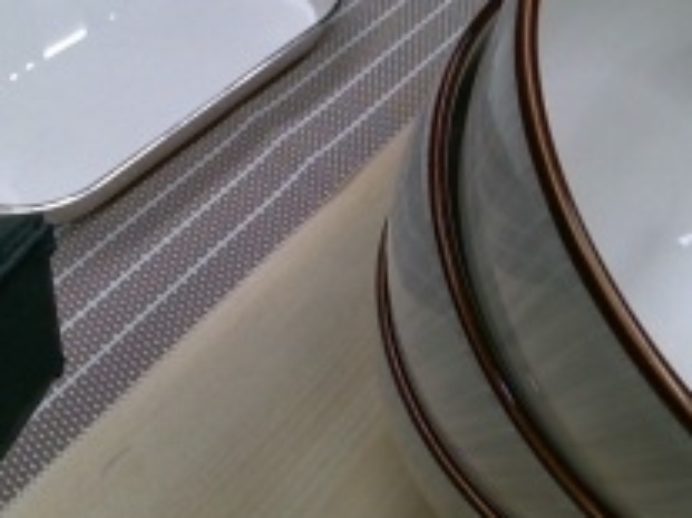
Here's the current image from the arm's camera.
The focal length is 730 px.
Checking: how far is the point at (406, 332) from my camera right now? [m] Depth: 0.120 m.
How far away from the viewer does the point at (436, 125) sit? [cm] 10.6 cm.
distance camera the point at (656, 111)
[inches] Roughly 5.9 in from the viewpoint.
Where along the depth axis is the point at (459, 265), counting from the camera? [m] Close to 0.099 m.
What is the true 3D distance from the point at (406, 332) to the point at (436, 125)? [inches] approx 1.4 in
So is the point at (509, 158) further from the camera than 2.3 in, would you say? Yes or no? Yes.
